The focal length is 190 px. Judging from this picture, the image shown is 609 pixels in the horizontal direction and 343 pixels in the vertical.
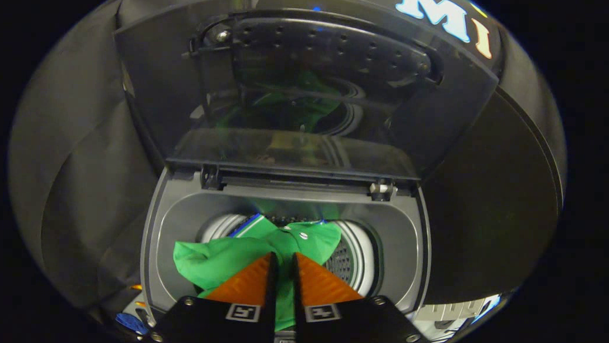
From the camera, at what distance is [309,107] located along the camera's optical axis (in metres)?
0.15

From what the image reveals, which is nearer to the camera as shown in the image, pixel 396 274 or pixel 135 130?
pixel 396 274

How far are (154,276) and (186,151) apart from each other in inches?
7.01

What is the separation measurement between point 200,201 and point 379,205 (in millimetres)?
246

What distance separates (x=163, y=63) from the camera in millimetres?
94

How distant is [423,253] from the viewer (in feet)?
0.68

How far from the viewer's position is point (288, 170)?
0.23 m

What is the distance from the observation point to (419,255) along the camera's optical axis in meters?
0.21

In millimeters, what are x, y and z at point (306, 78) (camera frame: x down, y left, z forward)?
(-77, -3, 124)

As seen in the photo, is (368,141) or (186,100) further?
(368,141)

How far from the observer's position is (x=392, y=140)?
0.18 m

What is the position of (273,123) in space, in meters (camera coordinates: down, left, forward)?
(-0.049, 0.027, 0.163)

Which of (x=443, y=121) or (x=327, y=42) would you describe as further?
(x=443, y=121)

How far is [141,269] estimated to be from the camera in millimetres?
130

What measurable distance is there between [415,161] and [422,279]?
189 mm

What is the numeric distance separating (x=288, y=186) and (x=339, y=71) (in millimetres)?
173

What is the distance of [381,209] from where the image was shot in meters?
0.26
